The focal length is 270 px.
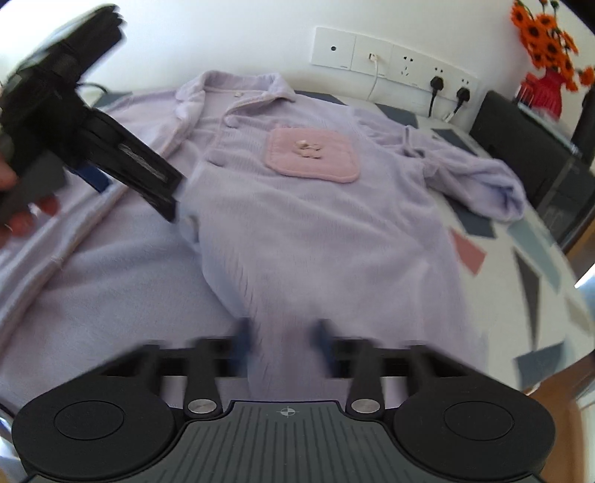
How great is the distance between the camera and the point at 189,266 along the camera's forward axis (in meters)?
0.196

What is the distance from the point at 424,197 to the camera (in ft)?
0.895

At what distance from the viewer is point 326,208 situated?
0.836 feet

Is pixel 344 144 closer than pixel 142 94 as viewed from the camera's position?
Yes

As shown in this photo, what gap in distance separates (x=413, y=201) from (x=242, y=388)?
0.247 m

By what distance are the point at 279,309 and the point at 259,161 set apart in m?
0.181

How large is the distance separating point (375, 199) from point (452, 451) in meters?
0.264

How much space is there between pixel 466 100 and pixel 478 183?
0.385m

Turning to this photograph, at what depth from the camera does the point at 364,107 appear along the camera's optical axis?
497mm

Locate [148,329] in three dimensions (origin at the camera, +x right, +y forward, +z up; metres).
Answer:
(-0.088, 0.165, -0.047)

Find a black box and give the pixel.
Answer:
(521,141)

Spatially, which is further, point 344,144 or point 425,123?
point 425,123

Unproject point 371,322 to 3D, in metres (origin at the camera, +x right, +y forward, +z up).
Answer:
(0.061, 0.185, -0.045)

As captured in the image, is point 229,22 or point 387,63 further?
point 387,63

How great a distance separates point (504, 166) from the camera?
0.296 metres

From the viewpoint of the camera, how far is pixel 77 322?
0.525 feet

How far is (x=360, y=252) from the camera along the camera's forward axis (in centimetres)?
22.5

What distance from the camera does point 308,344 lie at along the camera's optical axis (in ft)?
0.552

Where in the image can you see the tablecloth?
(536, 275)
